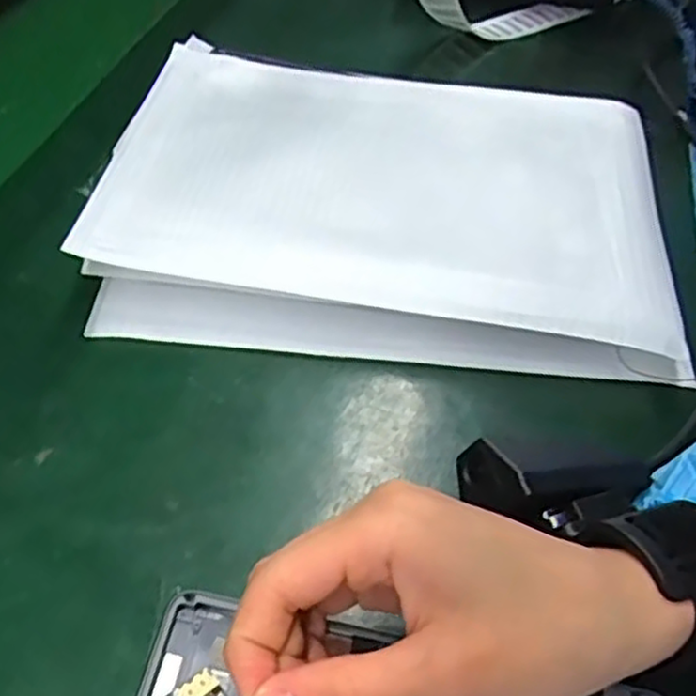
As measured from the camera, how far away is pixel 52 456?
1.004 ft

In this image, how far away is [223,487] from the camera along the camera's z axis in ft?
0.993

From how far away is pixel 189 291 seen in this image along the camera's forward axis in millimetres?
363

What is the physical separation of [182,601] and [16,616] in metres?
0.066

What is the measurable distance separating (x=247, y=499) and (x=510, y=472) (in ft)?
0.358

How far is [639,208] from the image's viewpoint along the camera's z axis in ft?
1.354

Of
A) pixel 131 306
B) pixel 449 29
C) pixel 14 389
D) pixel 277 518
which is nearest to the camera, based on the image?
pixel 277 518

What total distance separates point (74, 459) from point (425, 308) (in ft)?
0.553

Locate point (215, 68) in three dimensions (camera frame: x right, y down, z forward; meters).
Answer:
(-0.083, -0.174, 0.472)

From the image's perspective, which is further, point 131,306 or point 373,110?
point 373,110

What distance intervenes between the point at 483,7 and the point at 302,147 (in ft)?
0.998

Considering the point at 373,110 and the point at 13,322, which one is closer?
the point at 13,322

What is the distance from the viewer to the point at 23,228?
1.284ft

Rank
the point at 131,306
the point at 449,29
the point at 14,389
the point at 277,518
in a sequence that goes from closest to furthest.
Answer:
the point at 277,518 < the point at 14,389 < the point at 131,306 < the point at 449,29

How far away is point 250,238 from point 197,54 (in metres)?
0.170

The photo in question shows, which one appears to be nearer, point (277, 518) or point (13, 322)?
point (277, 518)

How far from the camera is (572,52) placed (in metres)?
0.597

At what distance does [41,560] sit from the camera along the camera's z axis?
0.274m

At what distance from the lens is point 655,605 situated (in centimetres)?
20.6

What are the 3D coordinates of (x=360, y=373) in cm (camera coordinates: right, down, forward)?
(0.5, 1.2, 34.8)

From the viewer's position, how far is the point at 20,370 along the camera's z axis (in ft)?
1.093

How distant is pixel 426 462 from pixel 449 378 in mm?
49

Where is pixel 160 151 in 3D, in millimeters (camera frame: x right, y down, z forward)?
(-102, -106, 406)
